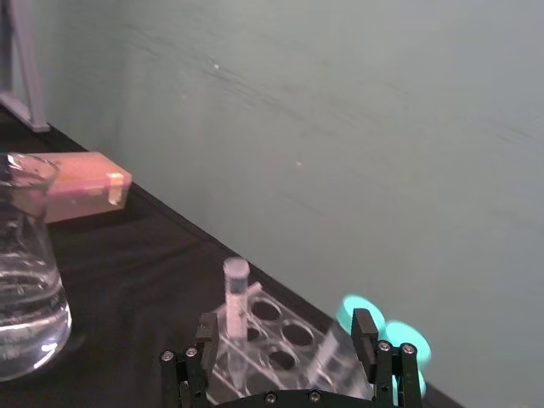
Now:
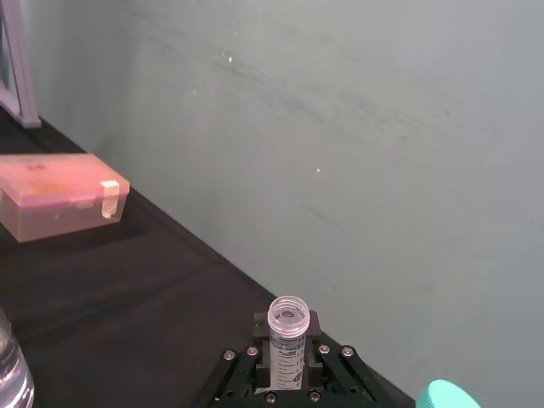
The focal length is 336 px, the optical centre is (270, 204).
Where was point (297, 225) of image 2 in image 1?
[281, 215]
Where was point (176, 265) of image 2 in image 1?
[172, 242]
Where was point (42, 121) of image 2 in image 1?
[50, 125]
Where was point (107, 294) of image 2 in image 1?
[117, 262]
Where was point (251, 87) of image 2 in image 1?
[235, 90]
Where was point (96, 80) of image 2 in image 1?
[92, 87]
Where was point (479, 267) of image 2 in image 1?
[439, 244]
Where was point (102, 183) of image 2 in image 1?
[108, 174]
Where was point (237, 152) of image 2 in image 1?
[225, 150]
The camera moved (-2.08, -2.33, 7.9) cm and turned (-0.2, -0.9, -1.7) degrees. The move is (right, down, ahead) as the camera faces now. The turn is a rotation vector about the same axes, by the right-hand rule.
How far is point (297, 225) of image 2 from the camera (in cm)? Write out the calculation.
In image 1: (281, 215)
Lens distortion: small
Without the rotation = (281, 215) rotated by (0.2, 0.9, 1.7) degrees = (286, 214)
Shift in x = 286 - 297 = -11 px
Pixels from centre = 286 - 270 = 16 px
Depth = (focal length * move right - pixels from centre * move ahead) / shift = (336 * (-2.08) - 16 * 7.9) / (-11) = (-698.88 - 126.4) / (-11) = -825.28 / (-11) = 75.0 cm
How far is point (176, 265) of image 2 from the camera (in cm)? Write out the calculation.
In image 1: (172, 242)
Lens distortion: small
Without the rotation = (172, 242) rotated by (0.2, 0.9, 1.7) degrees = (177, 238)
Shift in y = 238 - 265 = -27 px
Pixels from centre = 238 - 204 = 34 px
Depth = (focal length * move down - pixels from centre * move ahead) / shift = (336 * (-2.33) - 34 * 7.9) / (-27) = (-782.88 - 268.6) / (-27) = -1051.48 / (-27) = 38.9 cm
